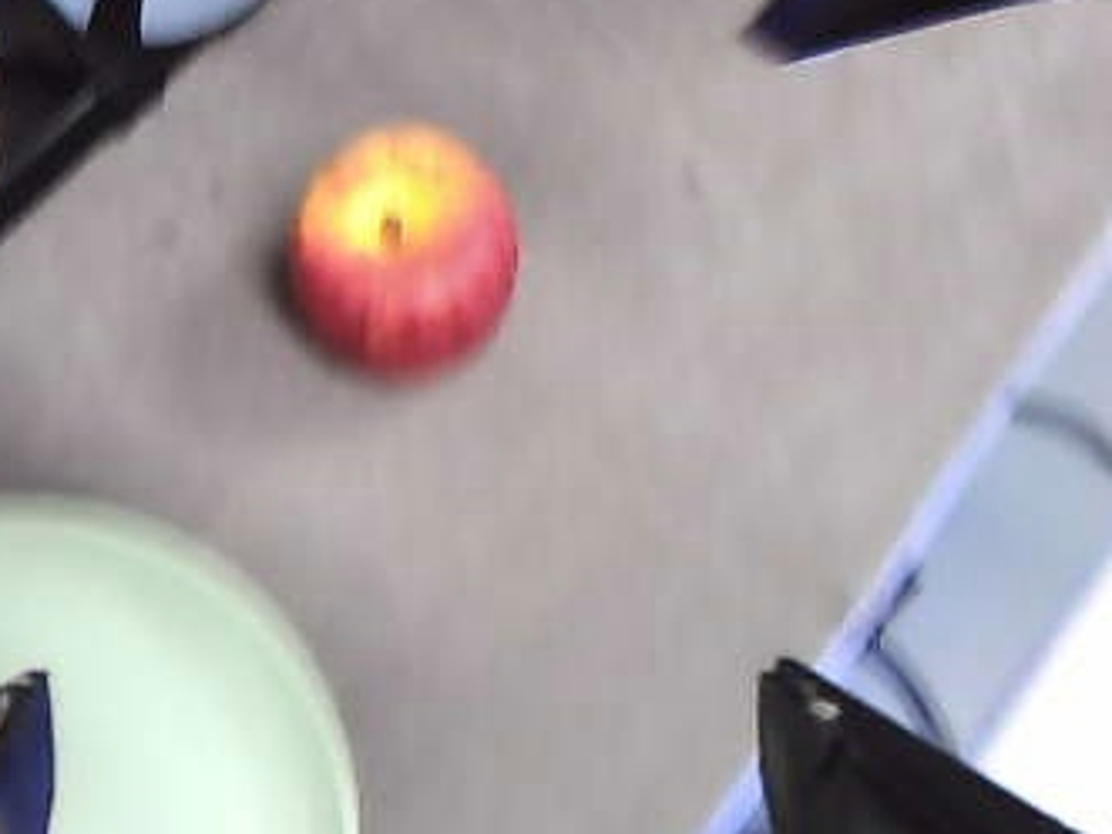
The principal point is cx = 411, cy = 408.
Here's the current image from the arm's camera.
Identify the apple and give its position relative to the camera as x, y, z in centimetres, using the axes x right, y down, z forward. (-0.2, -4.8, 44.8)
